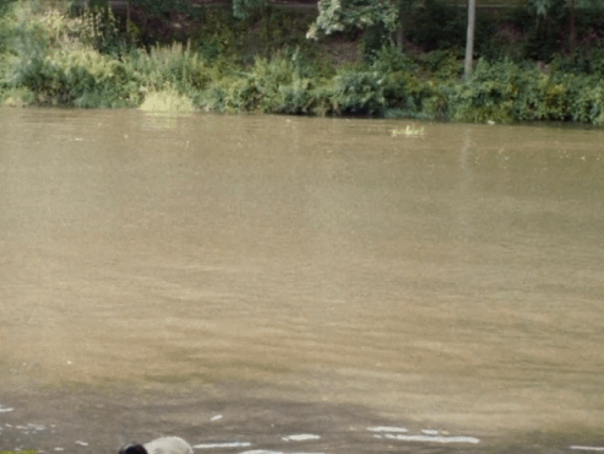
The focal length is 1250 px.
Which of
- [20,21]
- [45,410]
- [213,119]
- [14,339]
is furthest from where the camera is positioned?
[20,21]

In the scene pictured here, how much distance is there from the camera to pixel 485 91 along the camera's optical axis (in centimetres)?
3286

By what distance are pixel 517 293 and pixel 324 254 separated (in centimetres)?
264

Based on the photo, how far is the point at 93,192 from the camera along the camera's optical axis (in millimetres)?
18806

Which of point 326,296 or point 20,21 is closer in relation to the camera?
point 326,296

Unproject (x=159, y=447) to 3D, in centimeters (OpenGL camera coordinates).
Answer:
(-70, -110, -618)

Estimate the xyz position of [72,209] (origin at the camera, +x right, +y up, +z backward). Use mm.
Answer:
(-3161, 250, -17162)

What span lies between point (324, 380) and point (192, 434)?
5.58ft

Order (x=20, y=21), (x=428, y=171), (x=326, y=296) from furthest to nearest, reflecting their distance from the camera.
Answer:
1. (x=20, y=21)
2. (x=428, y=171)
3. (x=326, y=296)

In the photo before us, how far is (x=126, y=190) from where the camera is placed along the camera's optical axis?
62.4 ft

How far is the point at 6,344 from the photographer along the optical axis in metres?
10.0

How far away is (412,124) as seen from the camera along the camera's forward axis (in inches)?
1224

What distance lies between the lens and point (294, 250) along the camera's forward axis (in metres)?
14.8

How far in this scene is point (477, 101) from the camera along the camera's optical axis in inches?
1289

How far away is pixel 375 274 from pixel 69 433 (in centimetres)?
622

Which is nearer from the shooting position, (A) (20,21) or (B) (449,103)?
(B) (449,103)

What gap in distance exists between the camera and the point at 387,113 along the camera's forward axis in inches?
1318

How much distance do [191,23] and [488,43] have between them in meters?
10.1

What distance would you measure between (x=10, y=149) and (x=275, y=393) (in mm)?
16616

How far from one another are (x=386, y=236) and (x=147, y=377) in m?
7.10

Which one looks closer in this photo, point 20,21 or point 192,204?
point 192,204

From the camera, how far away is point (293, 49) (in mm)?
37359

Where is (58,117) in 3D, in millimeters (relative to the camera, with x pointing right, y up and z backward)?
(-6380, 2885, -32567)
